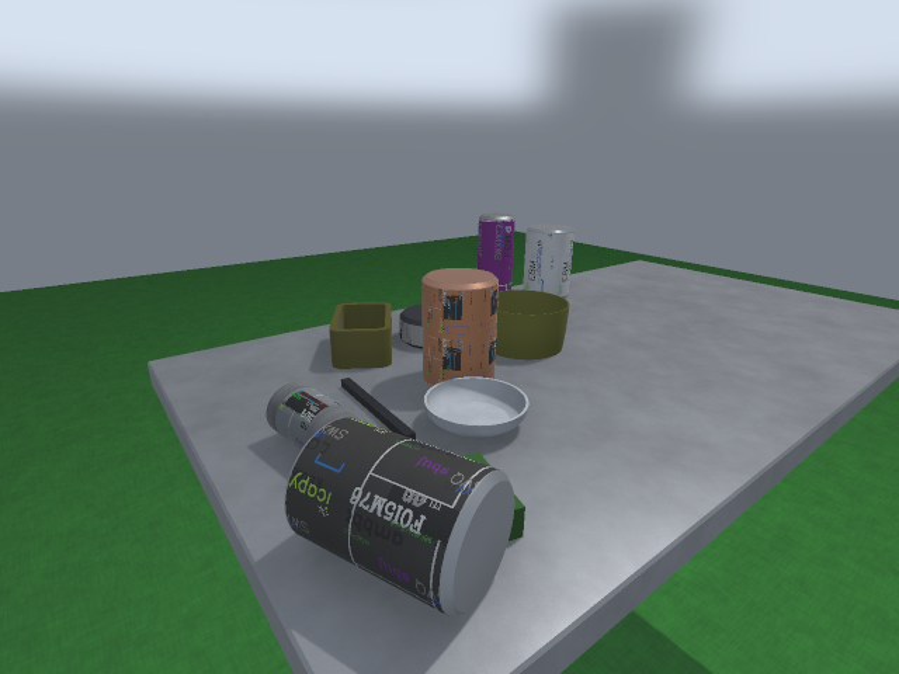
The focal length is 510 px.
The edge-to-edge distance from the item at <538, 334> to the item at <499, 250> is 4 inches.
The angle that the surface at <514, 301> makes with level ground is 88 deg.
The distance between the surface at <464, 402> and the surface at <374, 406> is 3 inches.
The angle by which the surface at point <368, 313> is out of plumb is 0 deg.
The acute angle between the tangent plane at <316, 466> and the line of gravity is 48 deg.
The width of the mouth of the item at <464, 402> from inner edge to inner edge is 3 inches.
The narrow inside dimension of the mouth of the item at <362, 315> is 2 inches.
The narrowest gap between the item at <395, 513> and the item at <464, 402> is 3 inches.
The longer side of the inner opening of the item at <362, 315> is 4 inches.
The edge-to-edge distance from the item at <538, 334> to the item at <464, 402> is 4 inches.
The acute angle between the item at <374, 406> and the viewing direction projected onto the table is 35 deg.
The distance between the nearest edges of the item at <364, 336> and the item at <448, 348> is 2 inches.
